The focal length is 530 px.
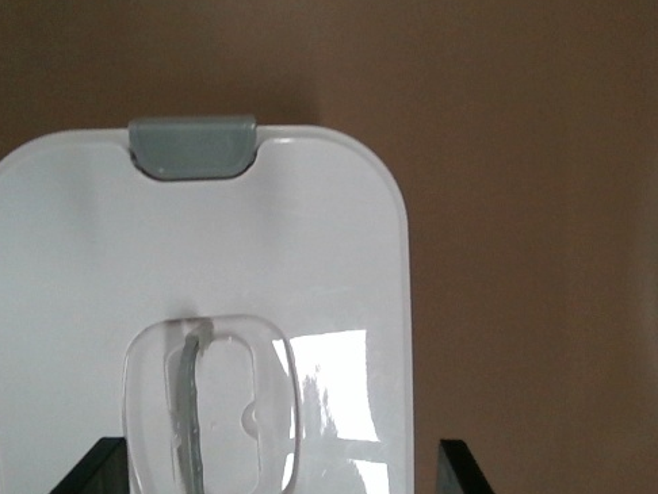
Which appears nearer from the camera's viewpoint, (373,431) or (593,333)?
(373,431)

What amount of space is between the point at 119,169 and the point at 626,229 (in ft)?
1.523

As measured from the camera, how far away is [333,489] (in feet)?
1.026

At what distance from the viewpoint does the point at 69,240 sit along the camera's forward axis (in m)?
0.267

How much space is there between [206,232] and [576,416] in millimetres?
428

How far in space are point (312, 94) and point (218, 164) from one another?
19.0 centimetres

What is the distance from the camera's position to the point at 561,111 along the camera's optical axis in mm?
488

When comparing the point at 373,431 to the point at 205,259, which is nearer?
the point at 205,259

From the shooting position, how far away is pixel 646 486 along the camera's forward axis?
541mm

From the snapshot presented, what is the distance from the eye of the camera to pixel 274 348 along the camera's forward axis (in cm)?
29.6

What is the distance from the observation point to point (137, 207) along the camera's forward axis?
27.1 centimetres

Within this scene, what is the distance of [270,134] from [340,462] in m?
0.196

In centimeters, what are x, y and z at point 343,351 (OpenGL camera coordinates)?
(0.8, -6.1, -30.5)

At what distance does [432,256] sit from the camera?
472mm

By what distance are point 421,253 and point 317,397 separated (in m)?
0.204

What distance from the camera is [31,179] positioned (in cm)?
26.0

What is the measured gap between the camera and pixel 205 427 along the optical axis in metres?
0.292

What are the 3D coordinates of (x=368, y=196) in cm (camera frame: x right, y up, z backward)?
(2.2, 2.8, -29.7)

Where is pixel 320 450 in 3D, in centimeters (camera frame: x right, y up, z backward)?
(-0.5, -12.2, -30.9)

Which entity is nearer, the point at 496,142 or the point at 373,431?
the point at 373,431

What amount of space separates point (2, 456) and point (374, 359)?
21.2cm

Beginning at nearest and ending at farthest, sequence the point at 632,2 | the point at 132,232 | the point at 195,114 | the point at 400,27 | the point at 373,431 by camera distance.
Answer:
the point at 132,232
the point at 373,431
the point at 195,114
the point at 400,27
the point at 632,2

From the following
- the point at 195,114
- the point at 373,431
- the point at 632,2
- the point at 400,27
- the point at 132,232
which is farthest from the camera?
the point at 632,2
